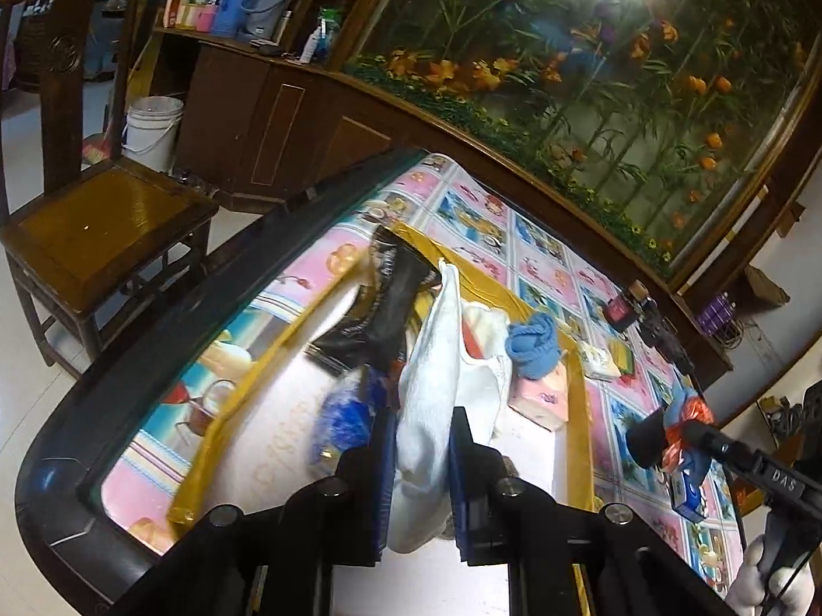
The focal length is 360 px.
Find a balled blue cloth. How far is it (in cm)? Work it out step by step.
Position in the image: (533, 345)
Opposite edges: (525, 322), (545, 377)
Span in the image = √((545 - 525)² + (377 - 322)²) = 59 px
True span ≈ 5.0 cm
Distance from the camera = focal length × true span / span in the image = 360 × 5.0 / 59 = 30.5 cm
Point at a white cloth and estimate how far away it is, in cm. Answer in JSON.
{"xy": [430, 374], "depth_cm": 12.9}
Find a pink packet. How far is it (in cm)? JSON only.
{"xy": [539, 401], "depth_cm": 28.7}
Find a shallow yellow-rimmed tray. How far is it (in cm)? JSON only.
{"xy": [577, 409], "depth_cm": 29.7}
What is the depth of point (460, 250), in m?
0.468
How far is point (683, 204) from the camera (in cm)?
125.3
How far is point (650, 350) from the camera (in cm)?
62.5
